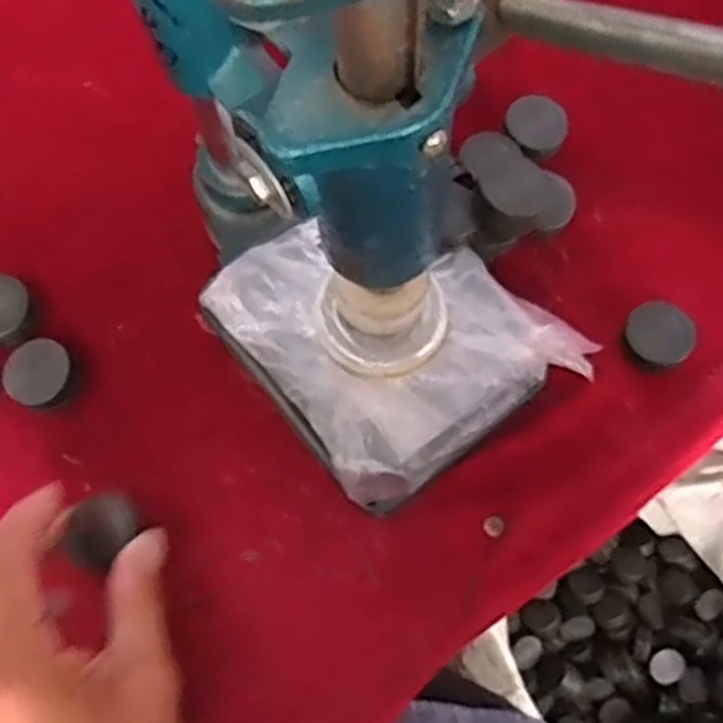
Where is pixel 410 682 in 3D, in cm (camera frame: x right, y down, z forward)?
(2.2, 14.3, 36.6)

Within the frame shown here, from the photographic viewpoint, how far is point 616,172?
0.429m

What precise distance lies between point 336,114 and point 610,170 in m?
0.257

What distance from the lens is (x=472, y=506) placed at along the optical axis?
1.259 ft

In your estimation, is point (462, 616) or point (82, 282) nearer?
point (462, 616)

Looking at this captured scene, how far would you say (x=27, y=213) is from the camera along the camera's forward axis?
452 millimetres

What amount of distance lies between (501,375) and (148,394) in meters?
0.176

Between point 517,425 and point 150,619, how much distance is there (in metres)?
0.184

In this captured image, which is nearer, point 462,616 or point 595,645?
point 462,616

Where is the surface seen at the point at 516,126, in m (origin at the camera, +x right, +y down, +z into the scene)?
(0.081, -0.123, 0.432)

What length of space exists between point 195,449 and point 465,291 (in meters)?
0.150

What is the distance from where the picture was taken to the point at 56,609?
337mm

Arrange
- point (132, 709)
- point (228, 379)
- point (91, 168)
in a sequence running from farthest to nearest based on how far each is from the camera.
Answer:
point (91, 168)
point (228, 379)
point (132, 709)

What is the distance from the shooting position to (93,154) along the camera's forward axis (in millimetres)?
462

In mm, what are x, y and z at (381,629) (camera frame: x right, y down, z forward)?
(9, 120, 368)

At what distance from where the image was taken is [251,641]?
0.368 m

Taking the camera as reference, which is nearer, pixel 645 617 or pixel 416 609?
pixel 416 609

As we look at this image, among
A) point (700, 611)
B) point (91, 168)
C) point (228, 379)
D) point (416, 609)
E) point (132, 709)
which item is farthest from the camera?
point (700, 611)

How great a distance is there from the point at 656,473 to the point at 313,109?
26.2 cm

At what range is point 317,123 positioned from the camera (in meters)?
0.213

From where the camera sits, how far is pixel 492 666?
640 millimetres

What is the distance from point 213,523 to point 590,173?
26.1cm

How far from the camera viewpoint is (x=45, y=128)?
46.9cm
